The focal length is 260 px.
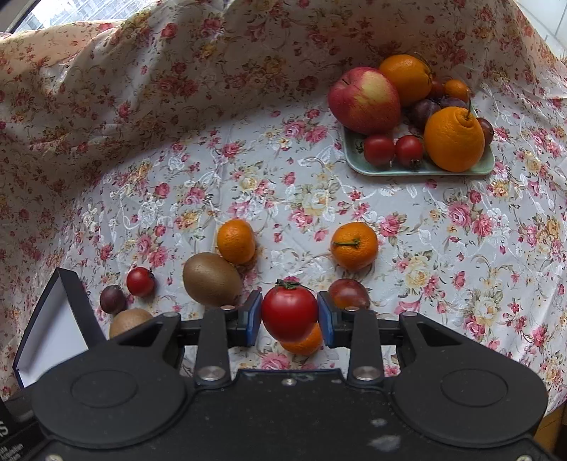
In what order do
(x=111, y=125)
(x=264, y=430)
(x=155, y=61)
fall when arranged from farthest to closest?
(x=111, y=125)
(x=155, y=61)
(x=264, y=430)

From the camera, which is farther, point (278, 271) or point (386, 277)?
point (278, 271)

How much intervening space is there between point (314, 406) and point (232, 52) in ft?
1.081

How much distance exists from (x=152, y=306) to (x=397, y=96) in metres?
0.352

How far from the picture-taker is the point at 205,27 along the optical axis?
0.745ft

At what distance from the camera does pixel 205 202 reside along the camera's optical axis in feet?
0.971

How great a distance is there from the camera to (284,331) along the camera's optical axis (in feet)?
0.399

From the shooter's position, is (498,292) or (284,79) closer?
(498,292)

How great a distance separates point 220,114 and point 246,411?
362mm

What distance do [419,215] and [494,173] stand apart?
0.125m

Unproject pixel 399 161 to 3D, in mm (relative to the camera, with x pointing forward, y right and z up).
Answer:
(259, 115, 75)

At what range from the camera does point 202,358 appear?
61 millimetres

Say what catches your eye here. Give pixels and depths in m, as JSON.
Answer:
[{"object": "tomato", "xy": [289, 312], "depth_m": 0.120}]

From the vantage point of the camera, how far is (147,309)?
26.7 cm

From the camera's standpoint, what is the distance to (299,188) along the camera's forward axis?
0.279 meters

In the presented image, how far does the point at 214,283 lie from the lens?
22.0cm

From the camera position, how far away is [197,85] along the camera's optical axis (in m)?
0.286

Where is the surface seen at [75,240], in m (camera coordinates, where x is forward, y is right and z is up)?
(0.331, -0.357, -0.014)
